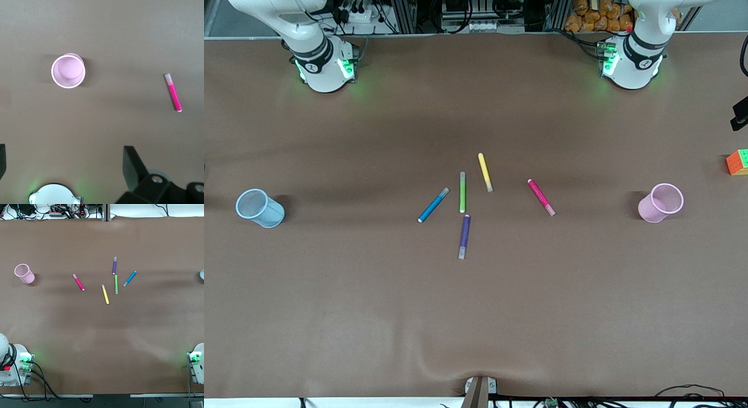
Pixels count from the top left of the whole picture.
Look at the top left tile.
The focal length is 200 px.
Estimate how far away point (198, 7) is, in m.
0.57
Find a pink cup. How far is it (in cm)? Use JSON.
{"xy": [68, 70], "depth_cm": 61.7}
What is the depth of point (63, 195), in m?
0.71
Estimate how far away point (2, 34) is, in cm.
60.8
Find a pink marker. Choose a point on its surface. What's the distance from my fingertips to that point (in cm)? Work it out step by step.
Where the fingertips would meet: pixel (64, 158), depth ≈ 16.4 cm
Pink marker: pixel (173, 92), depth ≈ 61.9 cm
Forward = object depth - fingertip depth = 61.9 - 16.4 = 45.5 cm
Right of the fingertips ≈ 31.1 cm
Down from the fingertips ≈ -3.1 cm
Total distance = √(forward² + right² + down²) = √(45.5² + 31.1² + (-3.1)²) = 55.2 cm
